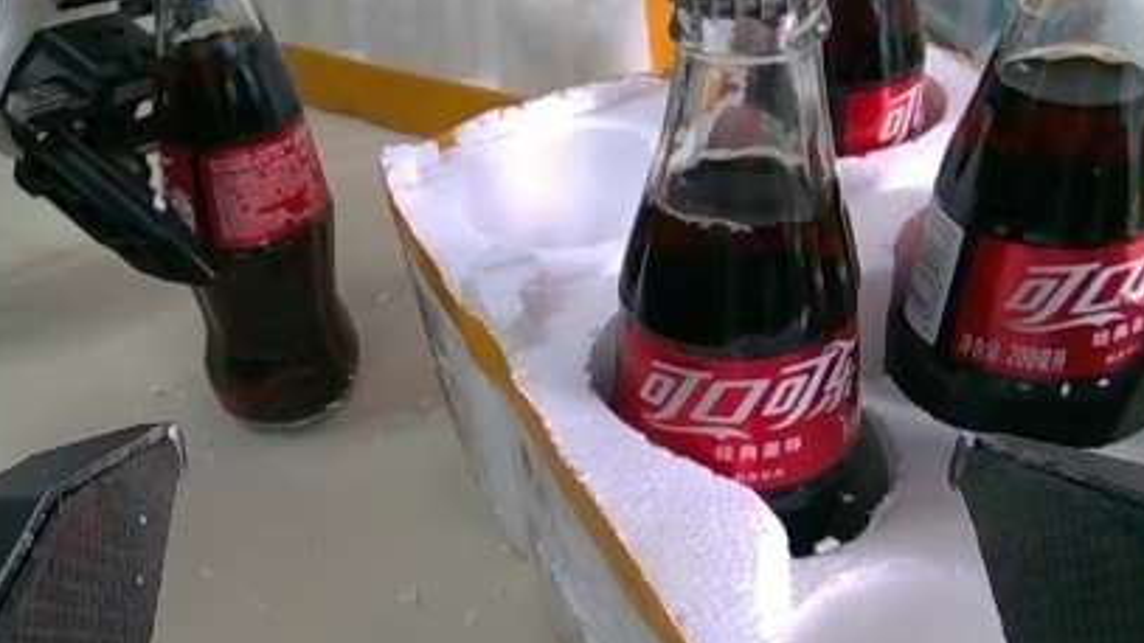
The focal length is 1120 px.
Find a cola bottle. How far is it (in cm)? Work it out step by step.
Position in the image: (237, 150)
Opposite edges: (165, 171), (310, 136)
Apparent size = sqrt((310 - 165)^2 + (171 - 136)^2) = 149 px
Physical size: about 4.6 cm
Distance = focal length * physical size / apparent size = 1120 * 4.6 / 149 = 34.6 cm
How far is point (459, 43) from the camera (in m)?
0.50
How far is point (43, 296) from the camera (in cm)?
48.2
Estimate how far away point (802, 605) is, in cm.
22.4
